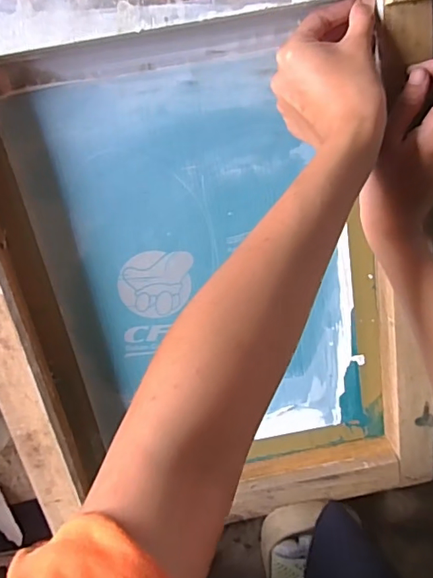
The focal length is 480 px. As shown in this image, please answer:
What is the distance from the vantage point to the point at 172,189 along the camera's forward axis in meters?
0.391

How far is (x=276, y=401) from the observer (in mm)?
481

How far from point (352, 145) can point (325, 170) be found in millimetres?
24

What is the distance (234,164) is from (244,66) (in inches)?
2.91

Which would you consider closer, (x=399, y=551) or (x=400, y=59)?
(x=400, y=59)

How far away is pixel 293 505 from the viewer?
48.2cm

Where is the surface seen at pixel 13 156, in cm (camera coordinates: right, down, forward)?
(-15.8, -10.5, 37.2)

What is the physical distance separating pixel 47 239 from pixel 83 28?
0.547 ft

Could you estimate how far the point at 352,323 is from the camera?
457 millimetres

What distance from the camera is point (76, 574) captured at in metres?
0.164

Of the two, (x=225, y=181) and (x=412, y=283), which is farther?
(x=225, y=181)

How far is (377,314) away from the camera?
17.85 inches

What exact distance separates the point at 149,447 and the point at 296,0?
0.292m

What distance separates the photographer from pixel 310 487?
0.484 meters

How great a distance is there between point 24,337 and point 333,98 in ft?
0.971

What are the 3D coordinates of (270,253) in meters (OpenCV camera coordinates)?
(0.027, -0.019, 0.241)

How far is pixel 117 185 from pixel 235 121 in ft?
0.350

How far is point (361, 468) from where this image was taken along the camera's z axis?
484mm

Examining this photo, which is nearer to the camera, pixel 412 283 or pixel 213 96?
pixel 412 283

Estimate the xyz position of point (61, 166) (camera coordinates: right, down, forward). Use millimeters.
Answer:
(-122, -98, 377)

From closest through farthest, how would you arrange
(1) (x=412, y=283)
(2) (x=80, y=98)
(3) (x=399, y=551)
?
1. (1) (x=412, y=283)
2. (2) (x=80, y=98)
3. (3) (x=399, y=551)

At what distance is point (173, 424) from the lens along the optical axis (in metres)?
0.196

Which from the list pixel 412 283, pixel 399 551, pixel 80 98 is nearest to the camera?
pixel 412 283
